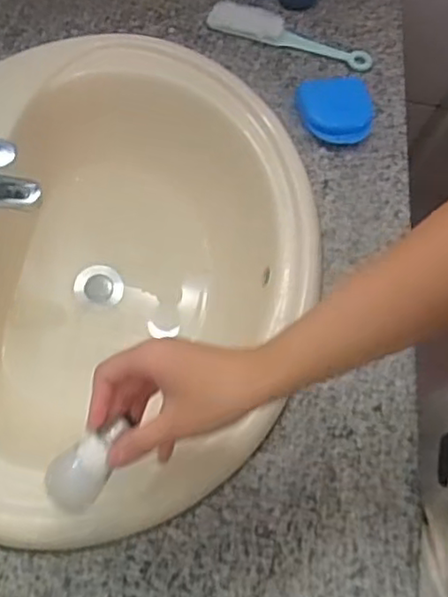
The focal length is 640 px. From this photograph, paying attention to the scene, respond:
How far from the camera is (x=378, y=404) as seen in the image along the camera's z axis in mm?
629

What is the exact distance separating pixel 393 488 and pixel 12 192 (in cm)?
42.9

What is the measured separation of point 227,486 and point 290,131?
1.233ft

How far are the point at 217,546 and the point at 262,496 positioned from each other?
0.053m

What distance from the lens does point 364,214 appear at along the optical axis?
69.5 cm

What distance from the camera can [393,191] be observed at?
70.9 cm

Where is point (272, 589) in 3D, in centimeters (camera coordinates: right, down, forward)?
(3.3, 21.6, 56.6)

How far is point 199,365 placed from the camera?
466 millimetres

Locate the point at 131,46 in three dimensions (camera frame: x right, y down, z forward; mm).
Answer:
(-112, -306, 728)

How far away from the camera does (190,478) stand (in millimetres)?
585

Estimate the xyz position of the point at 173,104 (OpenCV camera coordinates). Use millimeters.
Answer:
(-62, -241, 760)

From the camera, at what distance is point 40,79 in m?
0.721

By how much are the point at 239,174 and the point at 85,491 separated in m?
0.470

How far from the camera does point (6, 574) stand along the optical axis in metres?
0.543

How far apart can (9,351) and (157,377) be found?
33.7 centimetres

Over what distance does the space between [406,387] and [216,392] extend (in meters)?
0.247

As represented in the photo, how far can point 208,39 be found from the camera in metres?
0.757

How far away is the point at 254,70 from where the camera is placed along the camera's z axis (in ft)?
2.463
